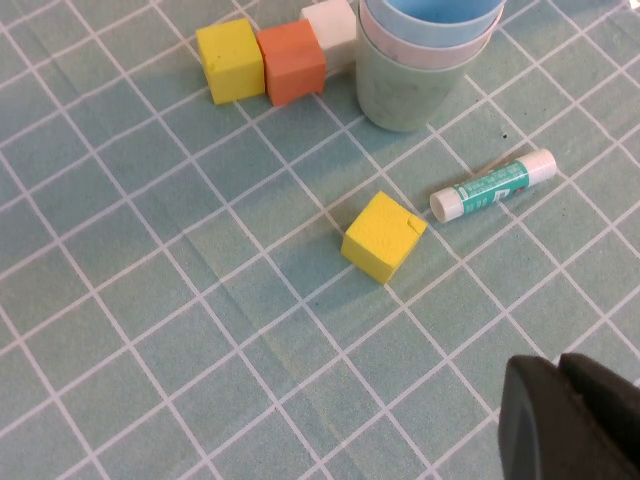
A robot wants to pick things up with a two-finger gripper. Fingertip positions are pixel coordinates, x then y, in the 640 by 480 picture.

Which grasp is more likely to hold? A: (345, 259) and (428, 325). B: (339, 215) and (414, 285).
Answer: B

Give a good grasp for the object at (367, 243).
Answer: [[342, 218], [417, 272]]

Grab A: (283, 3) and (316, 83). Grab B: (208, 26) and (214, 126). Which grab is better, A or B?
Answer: B

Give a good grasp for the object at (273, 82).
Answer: [[194, 37], [223, 120]]

